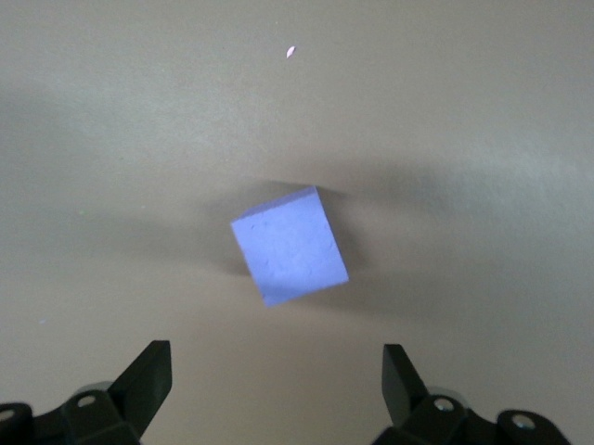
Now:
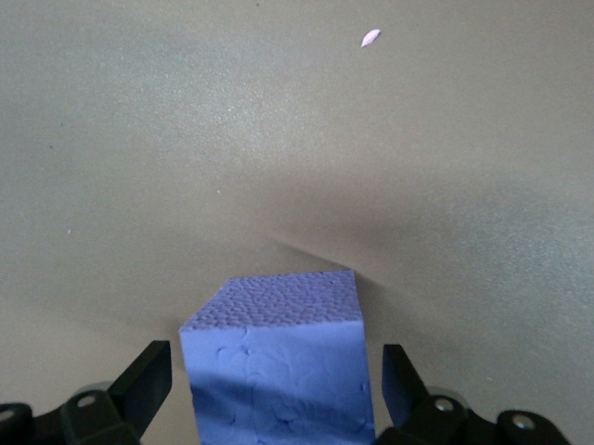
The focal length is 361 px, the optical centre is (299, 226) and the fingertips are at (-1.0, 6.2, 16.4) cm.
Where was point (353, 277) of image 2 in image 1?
[318, 199]
